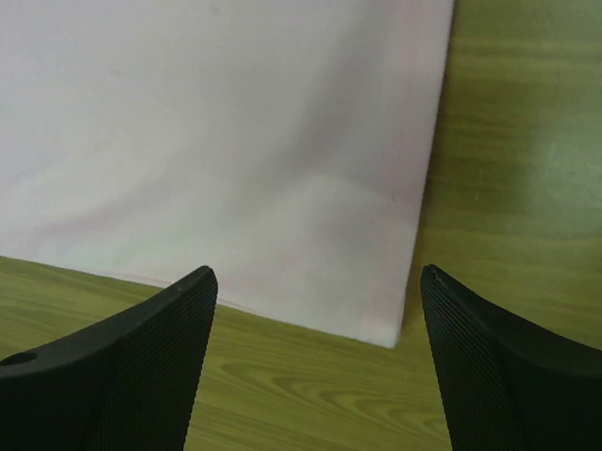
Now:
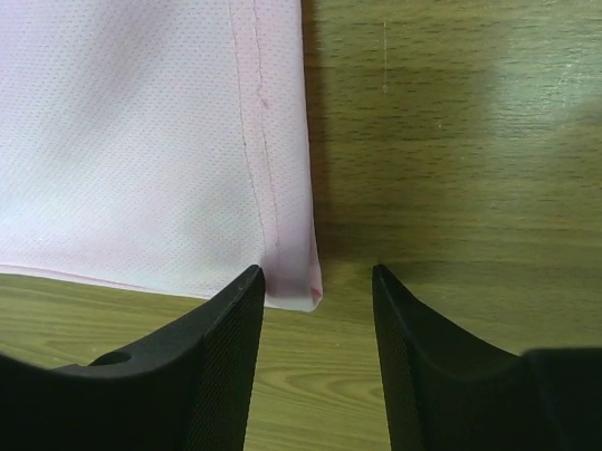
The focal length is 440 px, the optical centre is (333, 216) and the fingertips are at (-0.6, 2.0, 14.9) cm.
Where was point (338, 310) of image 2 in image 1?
[411, 349]
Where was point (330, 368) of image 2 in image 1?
[393, 397]
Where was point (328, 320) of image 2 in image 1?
[402, 356]
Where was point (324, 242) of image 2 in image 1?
[411, 295]
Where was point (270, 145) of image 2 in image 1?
[389, 225]
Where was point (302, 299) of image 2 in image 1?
[386, 337]
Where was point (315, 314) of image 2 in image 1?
[392, 350]
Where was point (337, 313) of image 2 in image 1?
[410, 351]
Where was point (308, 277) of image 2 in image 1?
[394, 320]
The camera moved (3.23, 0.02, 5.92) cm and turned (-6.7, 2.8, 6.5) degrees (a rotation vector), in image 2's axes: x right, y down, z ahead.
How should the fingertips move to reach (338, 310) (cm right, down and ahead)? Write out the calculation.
In image 1: (411, 349)
Lens distortion: small
Corrected for the turn = (411, 349) rotated by (6.7, -2.8, -6.5) degrees = (398, 286)
Shift in x = 398 − 338 = 60 px
Pixels from centre = 398 − 333 = 65 px
Depth = (focal length × move right − pixels from centre × move ahead) ÷ shift = (440 × 3.23 − 65 × 5.92) ÷ 60 = (1421.2 − 384.8) ÷ 60 = 1036.4 ÷ 60 = 17.3 cm
Right of the camera = (x − centre x) × depth ÷ focal length = (338 − 333) × 17.3 ÷ 440 = 0.2 cm
Down from the camera = (y − centre y) × depth ÷ focal length = (310 − 216) × 17.3 ÷ 440 = 3.7 cm
From the fingertips = (right, down, depth) − fingertips = (0.2, 3.7, 17.3) − (-0.6, 2.0, 14.9) = (0.8, 1.7, 2.4) cm
If I closed now, would that point be between the fingertips? no
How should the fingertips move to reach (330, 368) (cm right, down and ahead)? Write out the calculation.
In image 1: (393, 397)
Lens distortion: small
Corrected for the turn = (393, 397) rotated by (6.7, -2.8, -6.5) degrees = (386, 332)
Shift in x = 386 − 330 = 56 px
Pixels from centre = 386 − 333 = 53 px
Depth = (focal length × move right − pixels from centre × move ahead) ÷ shift = (440 × 3.23 − 53 × 5.92) ÷ 56 = (1421.2 − 313.76) ÷ 56 = 1107.44 ÷ 56 = 19.8 cm
Right of the camera = (x − centre x) × depth ÷ focal length = (330 − 333) × 19.8 ÷ 440 = -0.1 cm
Down from the camera = (y − centre y) × depth ÷ focal length = (368 − 216) × 19.8 ÷ 440 = 6.8 cm
From the fingertips = (right, down, depth) − fingertips = (-0.1, 6.8, 19.8) − (-0.6, 2.0, 14.9) = (0.5, 4.8, 4.9) cm
If I closed now, would that point be between the fingertips? no
